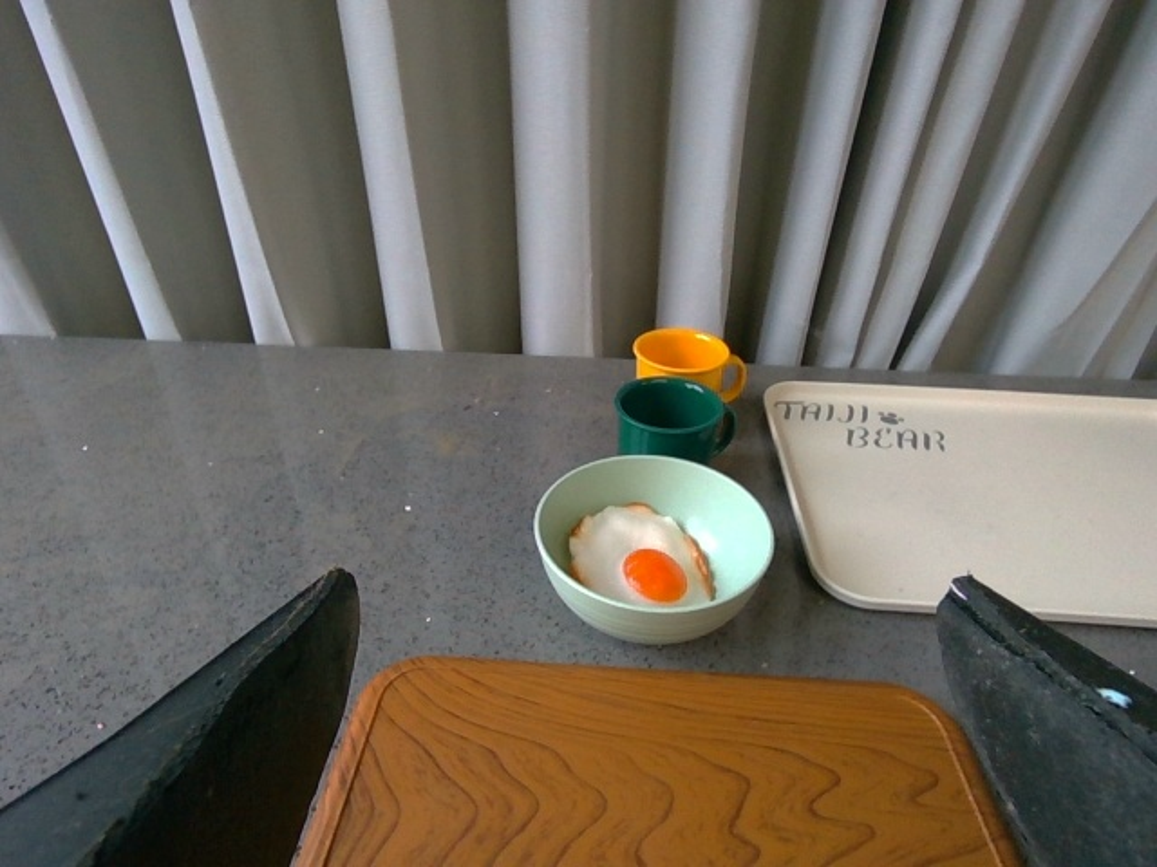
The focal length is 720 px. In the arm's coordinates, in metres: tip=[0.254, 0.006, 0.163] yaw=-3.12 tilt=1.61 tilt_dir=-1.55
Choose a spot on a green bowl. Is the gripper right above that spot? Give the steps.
Green bowl: at (713, 506)
Spot straight below the gripper: below the picture
Gap right in the picture ≈ 0.081 m
Gap up in the picture ≈ 0.293 m
Picture right, in the arm's axes = (cos(yaw), sin(yaw)) = (cos(-3.12), sin(-3.12)) = (-1.000, -0.022)
Picture up, in the arm's axes = (-sin(yaw), cos(yaw)) = (0.022, -1.000)
Move = gap right × picture right + gap up × picture up = 0.081 × (-1.000, -0.022) + 0.293 × (0.022, -1.000) = (-0.075, -0.295) m
New position = tip + move = (0.254, 0.006) + (-0.075, -0.295) = (0.179, -0.289) m
Length of the move = √((-0.075)² + (-0.295)²) = 0.304 m
Lined up (within 0.02 m)? 0.304 ≥ 0.02, so no
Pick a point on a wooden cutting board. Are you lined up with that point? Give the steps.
Wooden cutting board: at (472, 759)
Spot straight below the gripper: below the picture
Gap right in the picture ≈ -0.049 m
Gap up in the picture ≈ 0.140 m
Picture right, in the arm's axes = (cos(yaw), sin(yaw)) = (cos(-3.12), sin(-3.12)) = (-1.000, -0.022)
Picture up, in the arm's axes = (-sin(yaw), cos(yaw)) = (0.022, -1.000)
Move = gap right × picture right + gap up × picture up = -0.049 × (-1.000, -0.022) + 0.140 × (0.022, -1.000) = (0.052, -0.139) m
New position = tip + move = (0.254, 0.006) + (0.052, -0.139) = (0.306, -0.133) m
Length of the move = √(0.052² + (-0.139)²) = 0.148 m
Lined up (within 0.02 m)? 0.148 ≥ 0.02, so no
